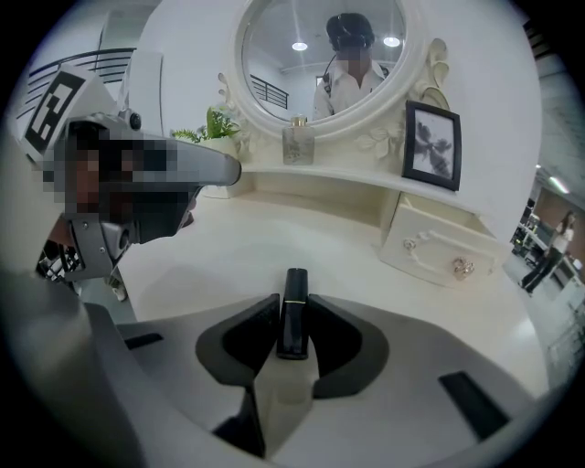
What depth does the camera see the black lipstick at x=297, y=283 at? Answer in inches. 4.6 in
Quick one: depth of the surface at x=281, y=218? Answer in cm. 26.5 cm
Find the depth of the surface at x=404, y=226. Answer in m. 0.125 m
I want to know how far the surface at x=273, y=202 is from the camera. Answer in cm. 34.1 cm
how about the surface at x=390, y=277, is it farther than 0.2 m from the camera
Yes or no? No
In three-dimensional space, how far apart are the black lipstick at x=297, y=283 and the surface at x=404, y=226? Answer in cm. 12.6 cm
